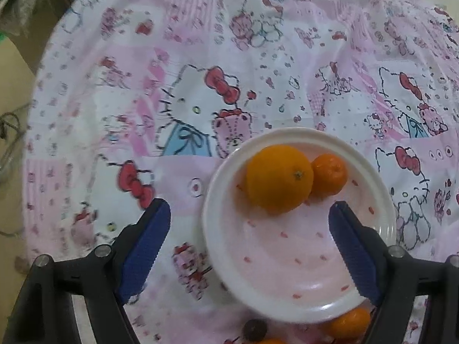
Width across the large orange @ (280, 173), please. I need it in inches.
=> 2.4
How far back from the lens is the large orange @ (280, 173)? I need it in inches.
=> 7.8
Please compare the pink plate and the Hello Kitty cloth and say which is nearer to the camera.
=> pink plate
